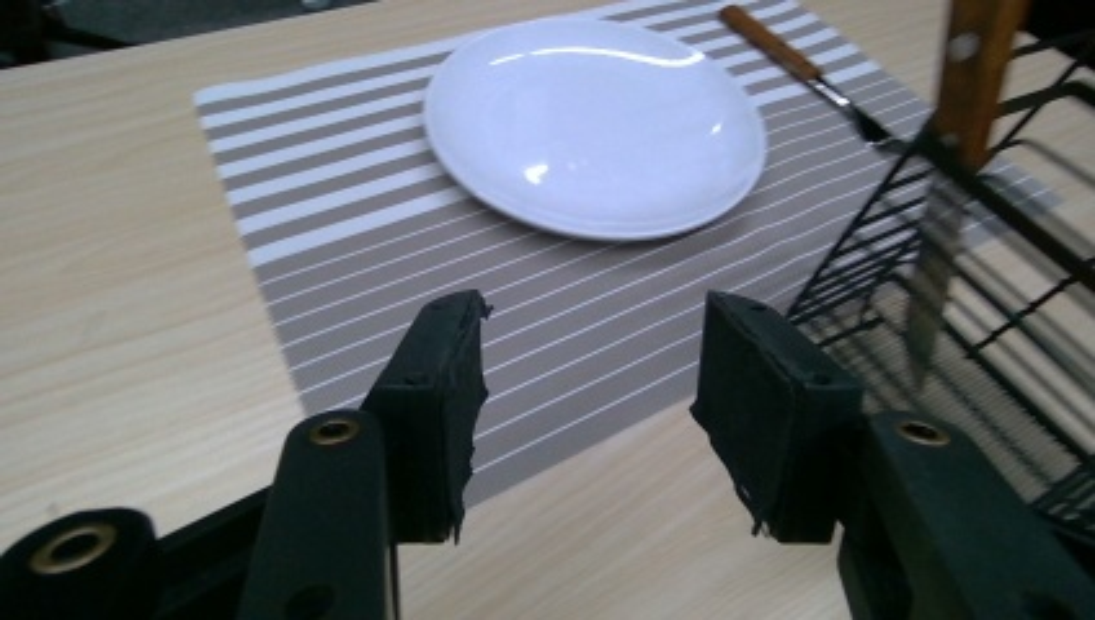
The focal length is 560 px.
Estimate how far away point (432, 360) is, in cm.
8.1
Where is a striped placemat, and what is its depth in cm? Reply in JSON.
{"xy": [368, 233], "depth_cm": 28.9}
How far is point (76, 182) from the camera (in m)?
0.294
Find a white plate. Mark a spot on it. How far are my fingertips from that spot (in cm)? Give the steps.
Where the fingertips would meet: at (595, 347), depth ≈ 11.4 cm
White plate: at (595, 127), depth ≈ 34.4 cm
Forward = object depth − fingertip depth = 34.4 − 11.4 = 23.0 cm
Right of the fingertips ≈ 2.0 cm
Down from the fingertips ≈ -12.0 cm
Straight-line distance = √(forward² + right² + down²) = √(23.0² + 2.0² + (-12.0)²) = 26.0 cm
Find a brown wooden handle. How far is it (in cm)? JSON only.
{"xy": [788, 58], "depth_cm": 39.8}
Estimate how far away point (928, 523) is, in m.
0.055
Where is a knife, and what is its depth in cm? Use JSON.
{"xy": [869, 122], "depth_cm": 37.2}
